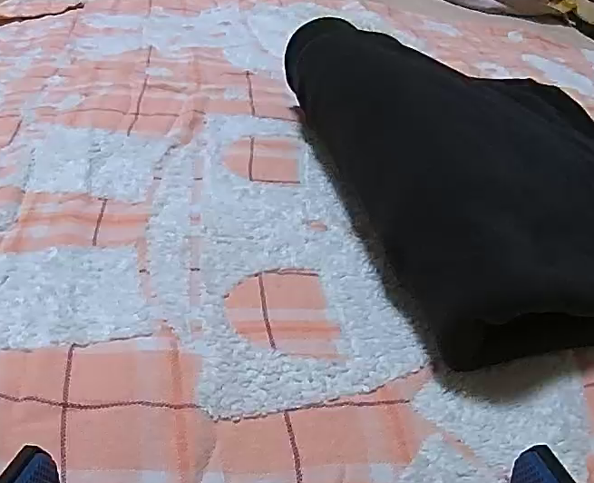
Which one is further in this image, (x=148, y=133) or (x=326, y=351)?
(x=148, y=133)

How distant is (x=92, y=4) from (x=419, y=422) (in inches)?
22.68

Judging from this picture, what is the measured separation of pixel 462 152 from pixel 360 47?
0.361ft

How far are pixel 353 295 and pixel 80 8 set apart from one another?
1.618 ft

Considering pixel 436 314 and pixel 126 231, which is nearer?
pixel 436 314

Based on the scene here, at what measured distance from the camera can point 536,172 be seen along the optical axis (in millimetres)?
245

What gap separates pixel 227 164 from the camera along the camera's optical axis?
0.31 meters

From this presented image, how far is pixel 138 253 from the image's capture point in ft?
0.81

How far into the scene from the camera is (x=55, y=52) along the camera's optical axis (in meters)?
0.44

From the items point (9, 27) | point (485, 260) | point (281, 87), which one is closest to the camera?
point (485, 260)

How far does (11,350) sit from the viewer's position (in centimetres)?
19.1

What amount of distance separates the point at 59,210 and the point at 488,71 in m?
0.46

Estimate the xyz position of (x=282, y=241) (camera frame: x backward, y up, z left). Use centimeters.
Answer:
(-26.8, 0.0, 0.7)

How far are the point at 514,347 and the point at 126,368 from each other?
15.6cm

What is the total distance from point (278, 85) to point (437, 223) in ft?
0.76

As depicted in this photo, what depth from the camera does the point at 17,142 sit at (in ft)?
1.01

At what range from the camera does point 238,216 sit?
0.28 metres

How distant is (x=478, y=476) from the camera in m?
0.18

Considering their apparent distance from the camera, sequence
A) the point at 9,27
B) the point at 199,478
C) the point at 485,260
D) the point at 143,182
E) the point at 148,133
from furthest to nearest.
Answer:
the point at 9,27
the point at 148,133
the point at 143,182
the point at 485,260
the point at 199,478

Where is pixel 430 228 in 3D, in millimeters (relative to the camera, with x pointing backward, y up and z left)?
(-222, 6, -54)

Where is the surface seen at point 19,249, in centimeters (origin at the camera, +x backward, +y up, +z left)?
(-23.7, -0.1, 12.8)

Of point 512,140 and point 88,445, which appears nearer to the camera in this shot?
point 88,445

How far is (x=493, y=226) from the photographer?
0.690 feet
